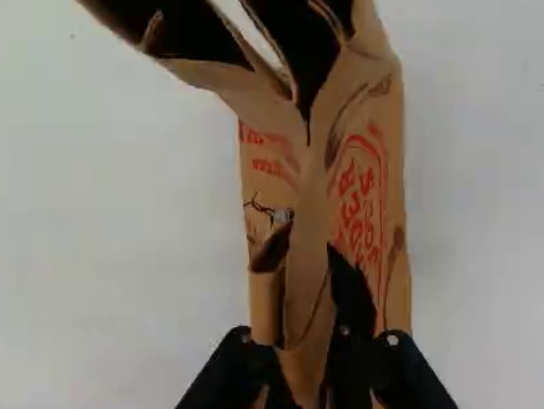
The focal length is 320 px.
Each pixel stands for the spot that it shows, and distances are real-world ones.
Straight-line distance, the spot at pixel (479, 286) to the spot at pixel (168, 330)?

Approx. 0.427 m

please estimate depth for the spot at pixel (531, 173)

Approx. 0.331 m

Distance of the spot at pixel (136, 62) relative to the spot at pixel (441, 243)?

Approx. 0.403 m

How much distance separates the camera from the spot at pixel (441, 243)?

Approx. 0.373 m

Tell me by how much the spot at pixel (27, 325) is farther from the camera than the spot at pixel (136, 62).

Approx. 0.142 m

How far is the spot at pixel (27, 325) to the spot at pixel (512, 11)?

Approx. 0.717 m

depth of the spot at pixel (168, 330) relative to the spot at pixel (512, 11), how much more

Approx. 0.185 m

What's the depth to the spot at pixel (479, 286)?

Approx. 0.386 m

